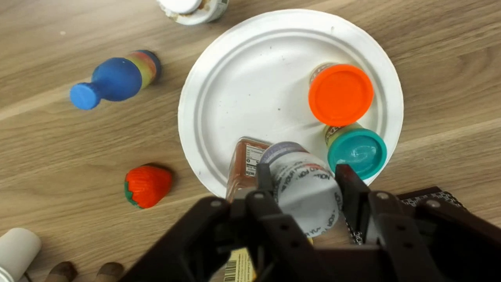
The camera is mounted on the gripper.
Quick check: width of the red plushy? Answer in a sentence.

That'd be about 4.9 centimetres.

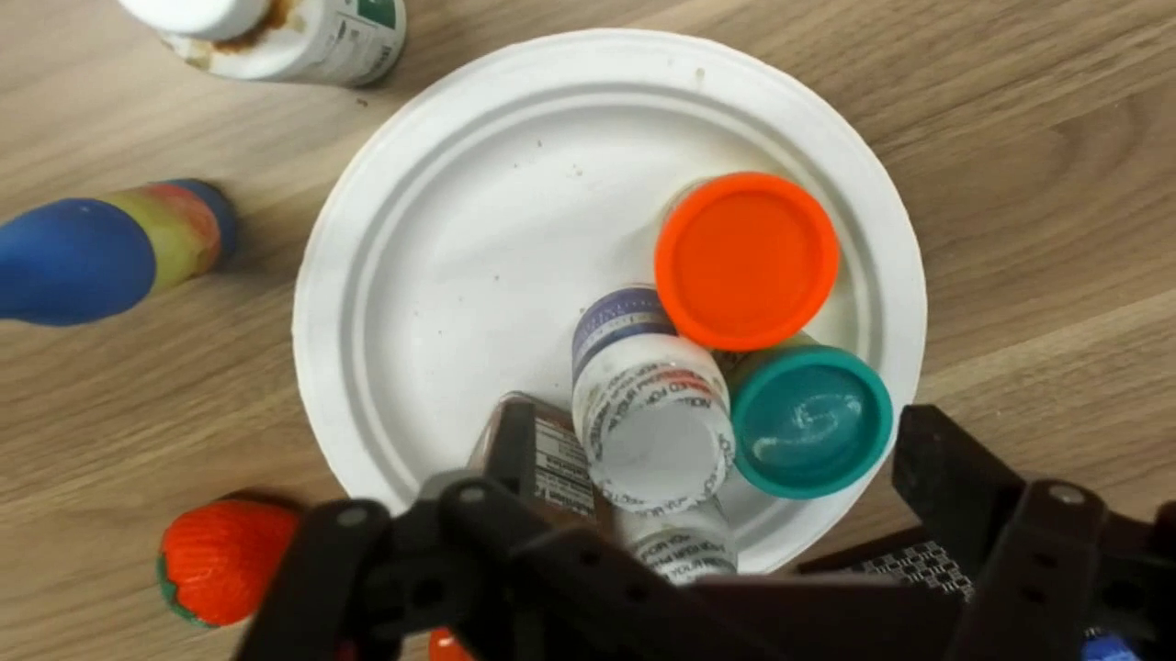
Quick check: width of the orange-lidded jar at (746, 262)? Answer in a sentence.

That'd be about 5.2 centimetres.

